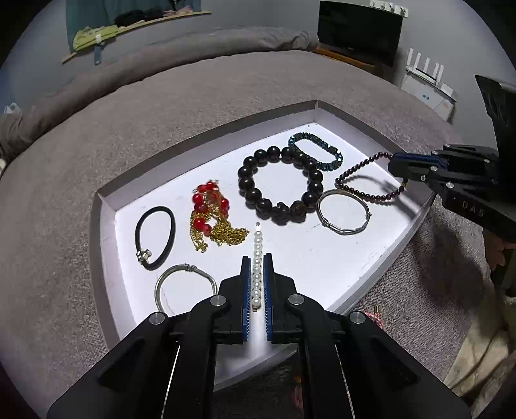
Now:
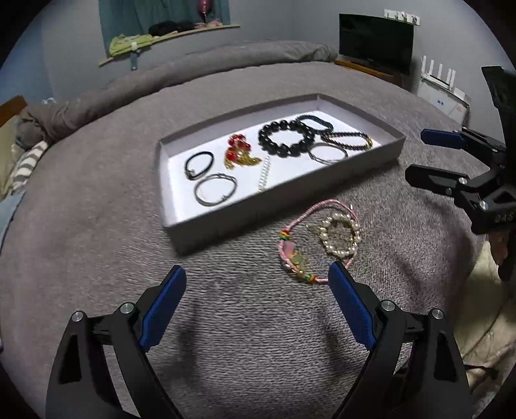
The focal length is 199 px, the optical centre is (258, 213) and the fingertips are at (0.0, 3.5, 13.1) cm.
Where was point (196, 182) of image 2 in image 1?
[156, 277]
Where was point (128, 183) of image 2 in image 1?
[70, 254]
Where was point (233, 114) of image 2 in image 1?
[198, 139]
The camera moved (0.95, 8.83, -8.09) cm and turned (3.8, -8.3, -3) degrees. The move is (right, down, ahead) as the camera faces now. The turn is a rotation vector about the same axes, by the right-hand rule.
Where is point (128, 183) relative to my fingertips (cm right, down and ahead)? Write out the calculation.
In image 1: (70, 254)
Lens distortion: too large to triangulate
Depth by eye ≈ 24.3 cm
Right of the camera ≈ -18.8 cm
Down from the camera ≈ -4.3 cm
Offset = (right, down, depth) - fingertips = (-18.8, -4.3, 24.3) - (0.0, 3.5, 13.1) = (-18.8, -7.8, 11.2) cm
If I closed now, would that point be between the fingertips? no
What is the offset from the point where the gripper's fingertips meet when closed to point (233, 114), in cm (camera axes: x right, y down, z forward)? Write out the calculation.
In image 1: (198, 139)
Lens distortion: too large to triangulate
Depth by eye ≈ 27.7 cm
Right of the camera ≈ -3.8 cm
Down from the camera ≈ -15.1 cm
Offset = (right, down, depth) - fingertips = (-3.8, -15.1, 27.7) - (0.0, 3.5, 13.1) = (-3.8, -18.6, 14.6) cm
If I closed now, would that point be between the fingertips? no
